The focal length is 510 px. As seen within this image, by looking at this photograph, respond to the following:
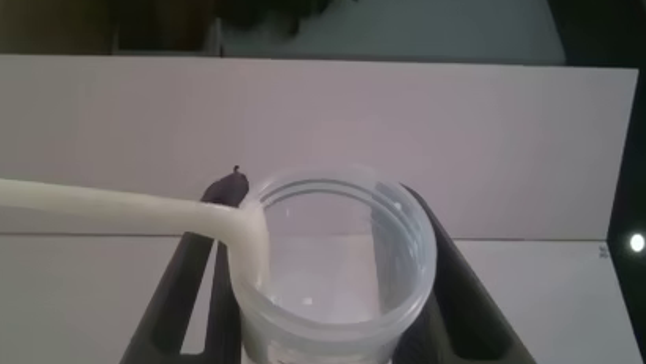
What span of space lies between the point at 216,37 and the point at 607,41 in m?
2.643

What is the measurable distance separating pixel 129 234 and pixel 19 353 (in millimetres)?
339

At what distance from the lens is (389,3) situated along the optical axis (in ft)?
13.330

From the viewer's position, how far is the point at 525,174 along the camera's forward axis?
1.266 m

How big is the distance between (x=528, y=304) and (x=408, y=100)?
0.541 meters

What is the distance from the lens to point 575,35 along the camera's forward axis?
3871 mm

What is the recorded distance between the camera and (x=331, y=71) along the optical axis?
3.823 feet

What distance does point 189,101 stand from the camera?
1125 mm

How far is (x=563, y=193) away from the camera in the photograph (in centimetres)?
128.5

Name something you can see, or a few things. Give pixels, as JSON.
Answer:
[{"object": "ridged tube", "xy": [328, 300]}]

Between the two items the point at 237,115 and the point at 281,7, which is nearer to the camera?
the point at 237,115

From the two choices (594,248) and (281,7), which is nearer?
(594,248)

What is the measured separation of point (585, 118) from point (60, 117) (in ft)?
3.927

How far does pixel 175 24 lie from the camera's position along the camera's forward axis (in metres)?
3.492

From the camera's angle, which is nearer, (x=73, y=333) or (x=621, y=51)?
(x=73, y=333)

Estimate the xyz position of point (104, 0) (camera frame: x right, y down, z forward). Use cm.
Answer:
(-145.9, -121.0, 335.4)

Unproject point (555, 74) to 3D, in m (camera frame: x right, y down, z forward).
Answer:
(0.523, -0.240, 1.241)

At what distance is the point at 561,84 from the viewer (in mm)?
1246
